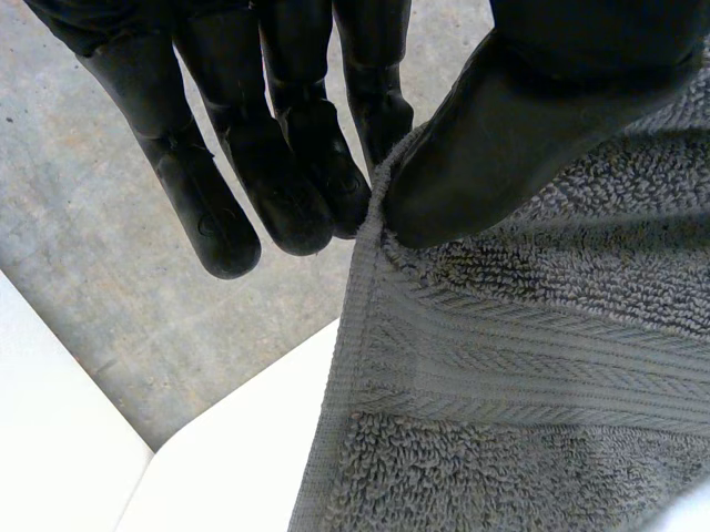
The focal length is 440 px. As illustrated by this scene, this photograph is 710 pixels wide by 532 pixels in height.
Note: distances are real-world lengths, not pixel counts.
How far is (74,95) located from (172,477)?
500 mm

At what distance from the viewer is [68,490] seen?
0.43 meters

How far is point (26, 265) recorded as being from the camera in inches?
22.76

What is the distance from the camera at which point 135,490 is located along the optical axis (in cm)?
51.6

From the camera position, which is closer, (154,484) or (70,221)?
(154,484)

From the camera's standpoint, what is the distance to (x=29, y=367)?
496mm

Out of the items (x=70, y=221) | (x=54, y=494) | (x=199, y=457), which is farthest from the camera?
(x=70, y=221)

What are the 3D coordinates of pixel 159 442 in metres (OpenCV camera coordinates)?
(-0.284, 0.250, 0.624)

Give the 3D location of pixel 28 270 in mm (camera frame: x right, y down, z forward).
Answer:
(-440, 2, 579)

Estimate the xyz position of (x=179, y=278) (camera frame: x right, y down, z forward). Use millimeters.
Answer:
(-251, 13, 617)

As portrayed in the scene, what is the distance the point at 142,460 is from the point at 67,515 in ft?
0.57

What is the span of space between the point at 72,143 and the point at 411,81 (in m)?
0.48

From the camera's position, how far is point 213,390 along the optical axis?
64.0 centimetres

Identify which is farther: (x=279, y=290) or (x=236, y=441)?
(x=279, y=290)

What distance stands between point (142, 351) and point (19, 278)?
185 mm

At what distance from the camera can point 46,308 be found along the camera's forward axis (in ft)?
1.92

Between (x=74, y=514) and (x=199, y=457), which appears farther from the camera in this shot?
(x=199, y=457)

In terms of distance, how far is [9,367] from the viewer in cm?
46.8

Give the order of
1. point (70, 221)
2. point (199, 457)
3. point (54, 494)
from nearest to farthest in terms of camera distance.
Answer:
point (54, 494) → point (199, 457) → point (70, 221)

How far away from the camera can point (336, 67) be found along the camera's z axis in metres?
0.63

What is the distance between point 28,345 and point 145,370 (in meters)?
0.15

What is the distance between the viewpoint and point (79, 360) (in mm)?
599

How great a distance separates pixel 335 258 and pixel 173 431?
0.35 meters
